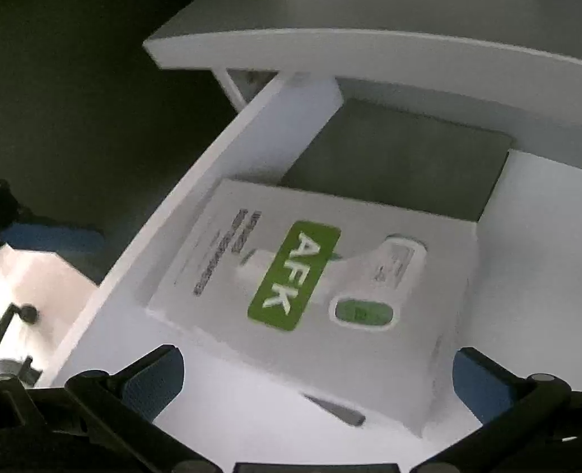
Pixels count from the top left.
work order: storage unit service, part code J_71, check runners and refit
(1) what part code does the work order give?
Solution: J_71
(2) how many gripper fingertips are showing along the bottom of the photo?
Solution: there are two gripper fingertips.
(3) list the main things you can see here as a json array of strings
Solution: ["open white drawer", "white box with green afk label", "dark grey flat rectangular item", "grey tabletop", "gripper fingers"]
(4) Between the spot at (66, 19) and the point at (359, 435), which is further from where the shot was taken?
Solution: the spot at (66, 19)
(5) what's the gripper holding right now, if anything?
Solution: nothing, it's empty
